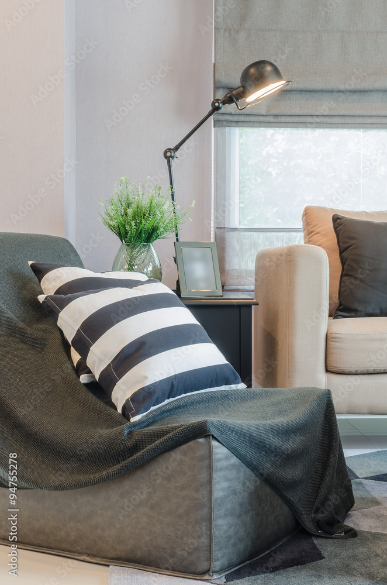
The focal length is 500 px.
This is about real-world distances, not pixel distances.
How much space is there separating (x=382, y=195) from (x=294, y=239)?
22.3 inches

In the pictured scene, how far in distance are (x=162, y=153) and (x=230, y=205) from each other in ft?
1.48

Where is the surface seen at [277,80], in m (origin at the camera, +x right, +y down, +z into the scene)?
(0.36, -0.91, 2.13)

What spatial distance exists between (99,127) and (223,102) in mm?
723

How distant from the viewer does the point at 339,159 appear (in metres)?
2.73

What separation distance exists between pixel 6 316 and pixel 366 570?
1.00 m

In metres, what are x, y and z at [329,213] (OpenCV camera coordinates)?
(0.62, -0.36, 2.29)

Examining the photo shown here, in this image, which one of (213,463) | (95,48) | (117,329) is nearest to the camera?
(213,463)

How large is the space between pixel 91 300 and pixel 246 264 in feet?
5.04

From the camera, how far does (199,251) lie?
2.04m

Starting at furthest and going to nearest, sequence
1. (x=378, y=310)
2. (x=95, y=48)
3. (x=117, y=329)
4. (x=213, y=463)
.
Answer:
(x=95, y=48), (x=378, y=310), (x=117, y=329), (x=213, y=463)

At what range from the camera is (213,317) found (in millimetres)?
1838

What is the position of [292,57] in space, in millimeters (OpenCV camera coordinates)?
(519, -1237, 2625)

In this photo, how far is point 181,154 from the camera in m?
2.68

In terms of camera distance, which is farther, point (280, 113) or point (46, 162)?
point (280, 113)

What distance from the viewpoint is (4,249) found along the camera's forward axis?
146 centimetres

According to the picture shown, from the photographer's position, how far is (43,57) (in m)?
2.19

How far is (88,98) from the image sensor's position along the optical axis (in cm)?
262

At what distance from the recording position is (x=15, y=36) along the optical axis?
2170 millimetres

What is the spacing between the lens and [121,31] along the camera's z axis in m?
2.62

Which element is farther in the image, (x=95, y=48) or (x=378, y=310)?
(x=95, y=48)

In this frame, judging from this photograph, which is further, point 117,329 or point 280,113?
point 280,113

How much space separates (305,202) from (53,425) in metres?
2.05
